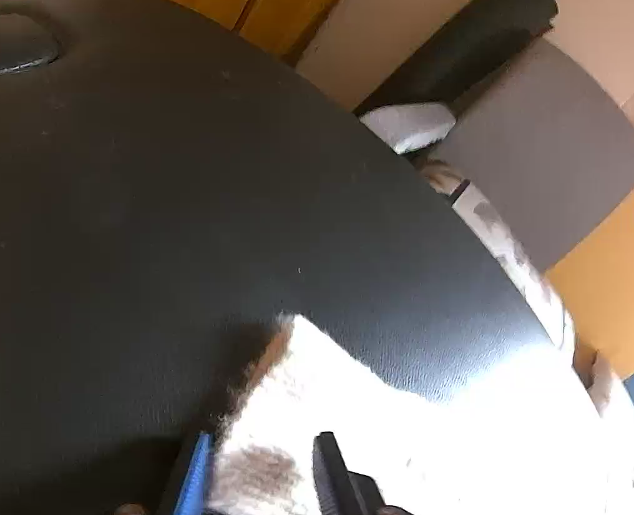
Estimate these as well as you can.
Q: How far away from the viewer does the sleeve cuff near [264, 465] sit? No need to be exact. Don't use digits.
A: five inches
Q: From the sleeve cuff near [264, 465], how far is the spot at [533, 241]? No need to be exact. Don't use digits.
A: thirty-two inches
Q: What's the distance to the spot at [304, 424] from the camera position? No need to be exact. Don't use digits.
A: five inches
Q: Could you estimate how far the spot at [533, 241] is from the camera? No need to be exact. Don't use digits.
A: twenty-nine inches
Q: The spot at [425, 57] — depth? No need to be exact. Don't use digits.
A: thirty-one inches
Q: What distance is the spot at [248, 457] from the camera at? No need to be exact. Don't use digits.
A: five inches
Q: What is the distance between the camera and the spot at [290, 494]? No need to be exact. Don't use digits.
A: five inches
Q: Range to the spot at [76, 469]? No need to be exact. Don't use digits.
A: four inches
